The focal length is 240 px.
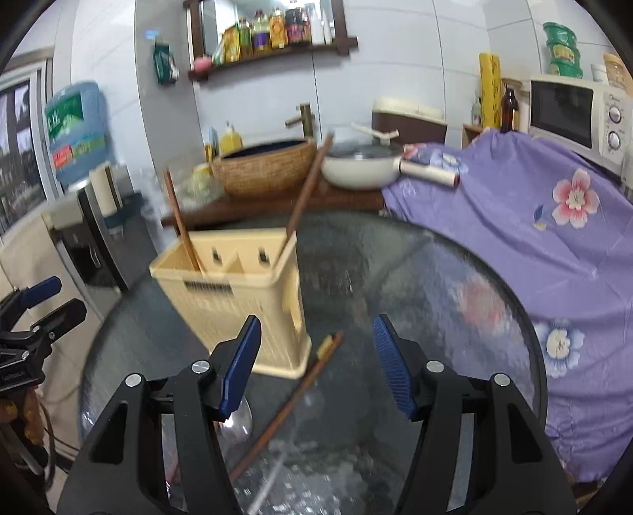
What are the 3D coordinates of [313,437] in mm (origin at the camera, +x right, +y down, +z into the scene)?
(-3, 188, 199)

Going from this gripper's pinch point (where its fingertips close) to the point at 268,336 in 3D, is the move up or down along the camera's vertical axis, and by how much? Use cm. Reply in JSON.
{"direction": "down", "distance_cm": 4.1}

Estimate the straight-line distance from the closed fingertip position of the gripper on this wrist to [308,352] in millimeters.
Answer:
181

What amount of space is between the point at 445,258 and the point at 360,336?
0.24m

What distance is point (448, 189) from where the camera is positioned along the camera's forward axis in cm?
58.9

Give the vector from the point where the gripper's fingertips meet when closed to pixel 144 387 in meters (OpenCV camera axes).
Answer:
(-0.058, 0.007, -0.073)

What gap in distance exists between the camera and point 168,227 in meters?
0.81

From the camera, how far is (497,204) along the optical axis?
509 millimetres

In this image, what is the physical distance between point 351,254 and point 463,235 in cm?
32.4

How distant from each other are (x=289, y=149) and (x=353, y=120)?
45.3 cm

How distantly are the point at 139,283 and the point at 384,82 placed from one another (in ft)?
3.81

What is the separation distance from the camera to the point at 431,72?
778mm

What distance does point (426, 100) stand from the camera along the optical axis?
862 millimetres

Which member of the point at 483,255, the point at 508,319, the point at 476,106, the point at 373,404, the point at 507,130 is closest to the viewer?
the point at 373,404

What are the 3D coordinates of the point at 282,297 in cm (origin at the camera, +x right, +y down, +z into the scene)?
(-2.8, 3.5, 19.9)

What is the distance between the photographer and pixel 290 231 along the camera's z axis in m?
0.22

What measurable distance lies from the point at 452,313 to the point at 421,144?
702 mm

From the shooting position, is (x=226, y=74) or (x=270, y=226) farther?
(x=226, y=74)

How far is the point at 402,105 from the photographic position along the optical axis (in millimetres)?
732

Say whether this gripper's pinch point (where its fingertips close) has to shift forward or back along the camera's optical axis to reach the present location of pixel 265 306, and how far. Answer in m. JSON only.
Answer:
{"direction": "forward", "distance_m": 0.064}

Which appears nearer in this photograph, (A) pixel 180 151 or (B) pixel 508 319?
(B) pixel 508 319

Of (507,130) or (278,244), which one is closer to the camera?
(278,244)

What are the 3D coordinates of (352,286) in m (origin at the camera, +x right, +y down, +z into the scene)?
(0.058, 0.050, 0.390)

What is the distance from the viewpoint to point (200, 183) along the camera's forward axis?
0.81 meters

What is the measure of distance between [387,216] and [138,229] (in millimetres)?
956

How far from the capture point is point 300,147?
72.9 centimetres

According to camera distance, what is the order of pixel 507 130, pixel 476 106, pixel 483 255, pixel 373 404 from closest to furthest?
pixel 373 404
pixel 483 255
pixel 507 130
pixel 476 106
